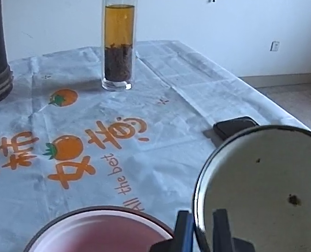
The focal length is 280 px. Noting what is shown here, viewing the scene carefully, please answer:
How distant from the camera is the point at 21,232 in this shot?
10.15 inches

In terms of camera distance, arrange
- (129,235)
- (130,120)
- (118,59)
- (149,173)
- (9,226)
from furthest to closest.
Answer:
(118,59)
(130,120)
(149,173)
(9,226)
(129,235)

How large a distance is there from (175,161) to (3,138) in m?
0.262

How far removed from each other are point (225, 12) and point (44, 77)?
5.949 ft

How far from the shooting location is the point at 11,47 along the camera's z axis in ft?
5.268

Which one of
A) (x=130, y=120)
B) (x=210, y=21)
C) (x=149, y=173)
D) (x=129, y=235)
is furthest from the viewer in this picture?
(x=210, y=21)

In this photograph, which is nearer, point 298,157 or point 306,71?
point 298,157

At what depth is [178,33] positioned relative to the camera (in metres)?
1.992

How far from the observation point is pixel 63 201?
0.979ft

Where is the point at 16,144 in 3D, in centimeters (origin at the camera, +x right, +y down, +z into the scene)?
(-20.4, 2.3, 37.6)

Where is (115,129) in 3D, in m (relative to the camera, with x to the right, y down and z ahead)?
(-0.060, 0.004, 0.416)

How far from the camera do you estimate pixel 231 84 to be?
57.1 cm

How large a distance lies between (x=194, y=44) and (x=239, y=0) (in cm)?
51.4

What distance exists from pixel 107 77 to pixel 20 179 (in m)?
0.270

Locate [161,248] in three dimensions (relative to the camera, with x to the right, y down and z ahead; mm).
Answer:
(1, 44, 95)

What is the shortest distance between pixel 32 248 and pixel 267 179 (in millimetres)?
170

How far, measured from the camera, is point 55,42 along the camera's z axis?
170.7 cm

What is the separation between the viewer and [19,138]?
0.389 m

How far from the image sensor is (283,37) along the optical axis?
2.334 meters

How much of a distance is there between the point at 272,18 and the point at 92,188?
2.382 meters

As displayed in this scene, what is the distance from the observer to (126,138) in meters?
0.399

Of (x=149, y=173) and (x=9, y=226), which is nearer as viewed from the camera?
(x=9, y=226)

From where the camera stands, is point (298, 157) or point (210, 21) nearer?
point (298, 157)
